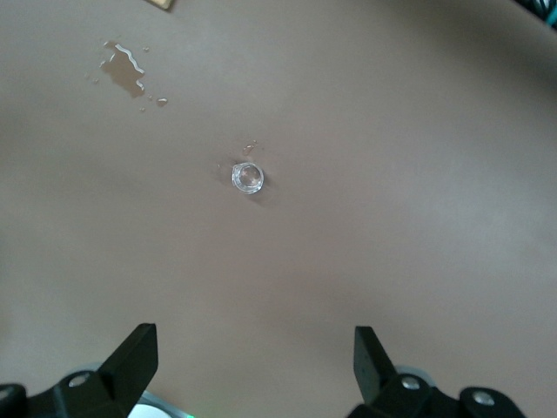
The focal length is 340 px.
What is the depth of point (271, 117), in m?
0.562
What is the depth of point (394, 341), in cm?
62.4
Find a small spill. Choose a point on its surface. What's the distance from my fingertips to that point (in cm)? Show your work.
Where the fingertips would meet: at (258, 333), depth ≈ 16.4 cm
Small spill: at (123, 69), depth ≈ 55.5 cm
Ahead = object depth - fingertip depth = 55.5 - 16.4 = 39.1 cm
Right of the fingertips ≈ -25.1 cm
Down from the fingertips ≈ -29.5 cm
Total distance = √(ahead² + right² + down²) = √(39.1² + (-25.1)² + (-29.5)²) = 55.0 cm
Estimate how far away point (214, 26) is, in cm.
54.0
